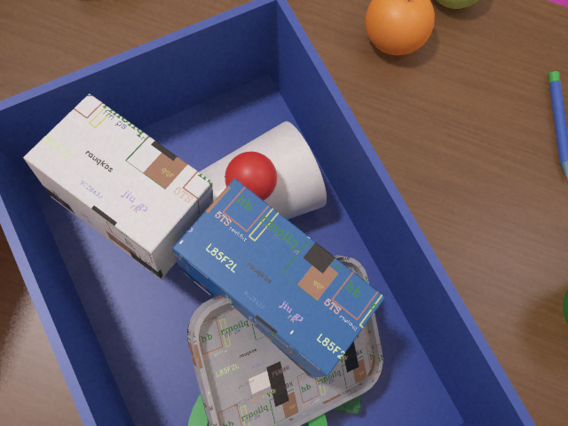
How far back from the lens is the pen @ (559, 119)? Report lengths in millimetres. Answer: Around 575 millimetres.
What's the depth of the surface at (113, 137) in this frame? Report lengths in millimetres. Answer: Approximately 395 millimetres.
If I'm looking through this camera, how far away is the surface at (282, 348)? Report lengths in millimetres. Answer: About 401 millimetres.
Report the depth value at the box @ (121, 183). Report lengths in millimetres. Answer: 384 millimetres or so.
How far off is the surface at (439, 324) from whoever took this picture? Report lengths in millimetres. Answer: Looks like 446 millimetres.
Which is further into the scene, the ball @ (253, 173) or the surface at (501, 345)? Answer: It would be the surface at (501, 345).
